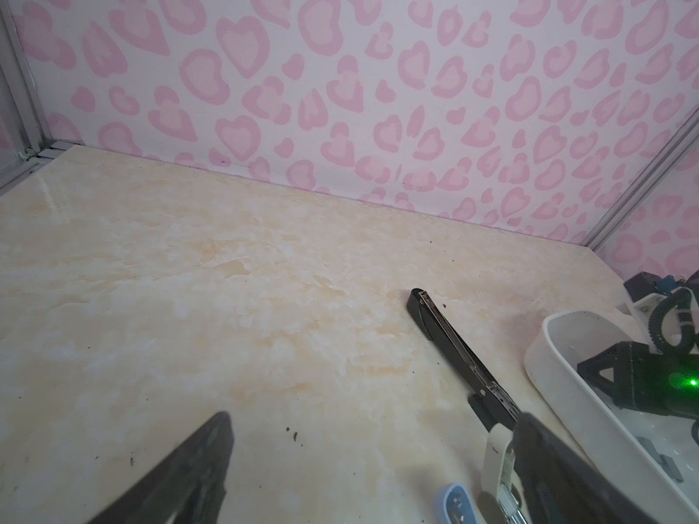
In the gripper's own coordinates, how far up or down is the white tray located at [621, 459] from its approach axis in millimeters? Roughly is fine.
Down: 205 millimetres

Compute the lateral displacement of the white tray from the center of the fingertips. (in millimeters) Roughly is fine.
Right: 251 millimetres

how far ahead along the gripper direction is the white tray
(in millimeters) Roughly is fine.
112 millimetres

